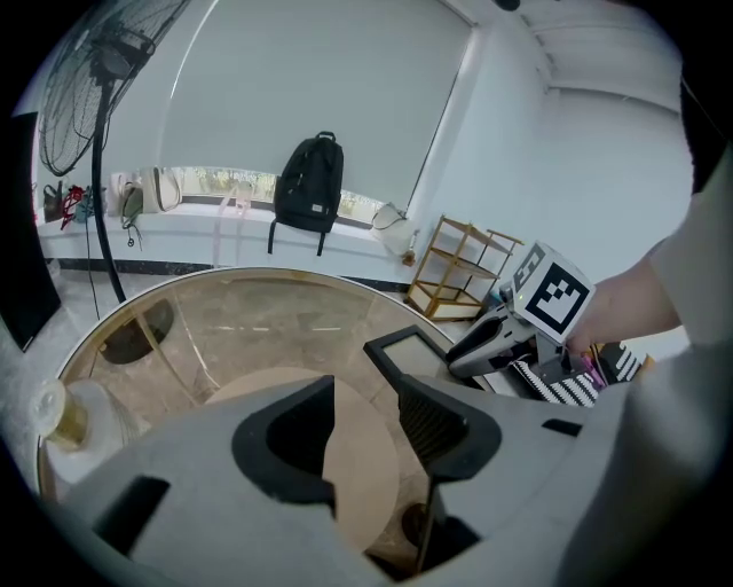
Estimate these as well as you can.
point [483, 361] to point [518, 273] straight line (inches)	4.5
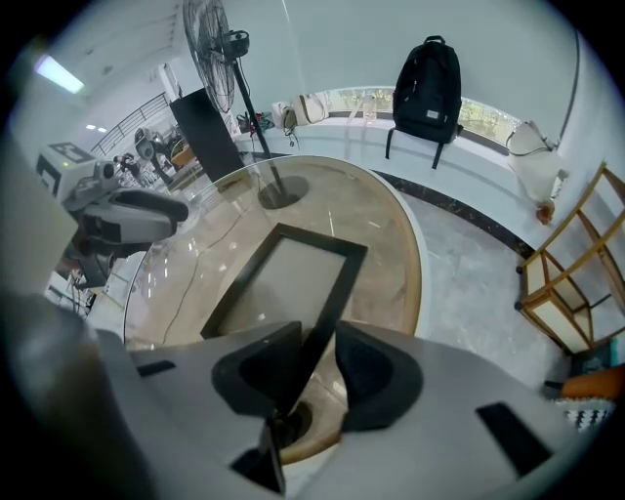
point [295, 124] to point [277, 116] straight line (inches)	8.9
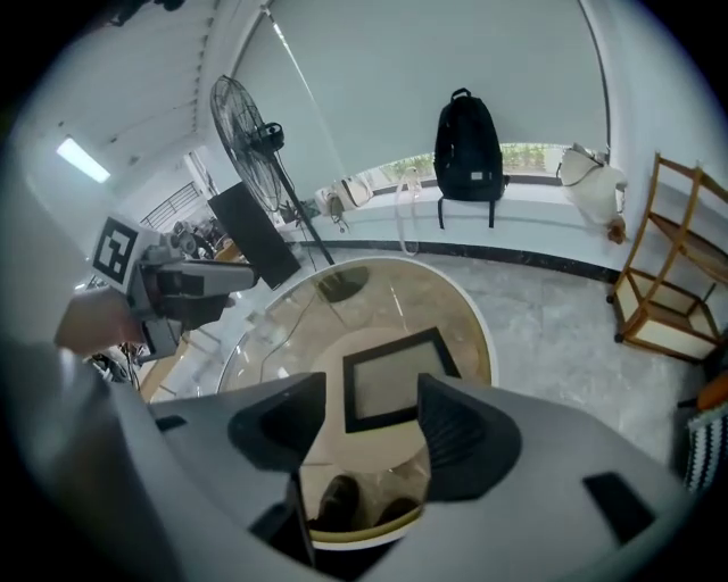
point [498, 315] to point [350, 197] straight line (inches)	49.6
